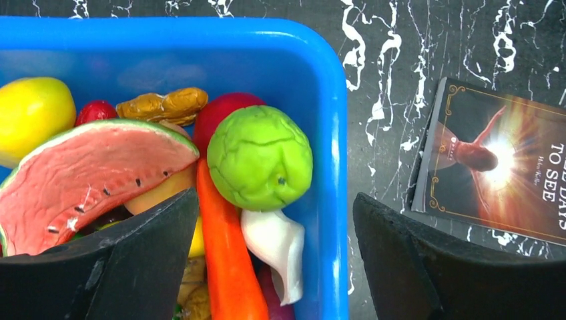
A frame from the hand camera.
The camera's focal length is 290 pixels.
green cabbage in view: Y
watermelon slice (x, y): x=87, y=176
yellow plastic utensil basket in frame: N
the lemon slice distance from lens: Not visible
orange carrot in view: Y
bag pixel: Not in view
